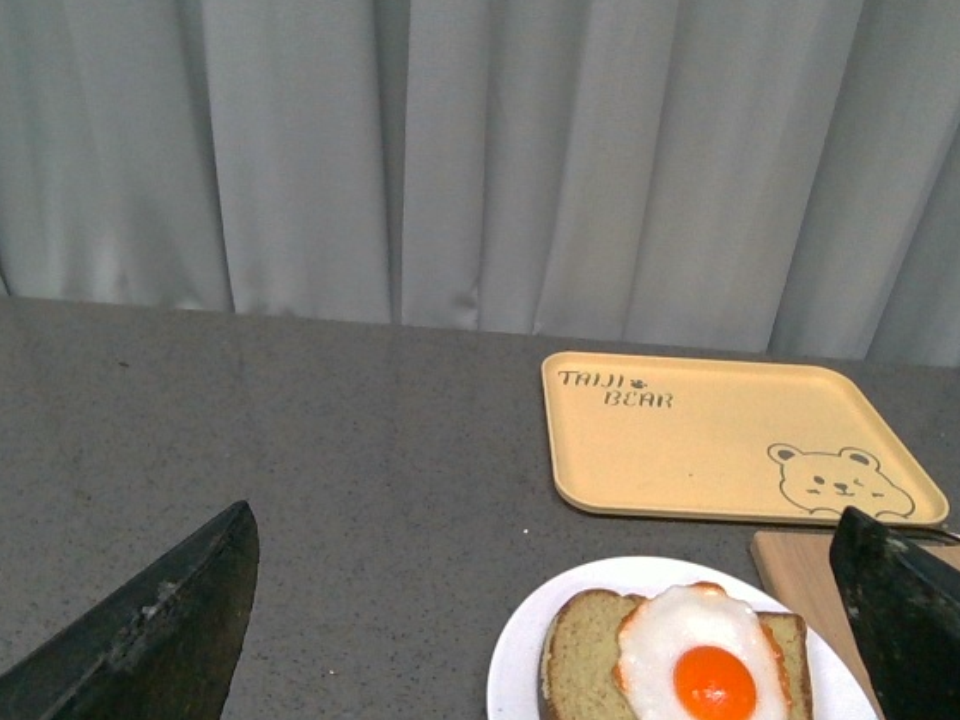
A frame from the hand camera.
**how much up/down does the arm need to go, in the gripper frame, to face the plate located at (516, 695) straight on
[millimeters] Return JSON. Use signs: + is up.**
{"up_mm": -243}

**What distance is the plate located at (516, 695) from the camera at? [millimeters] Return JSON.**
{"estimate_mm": 355}

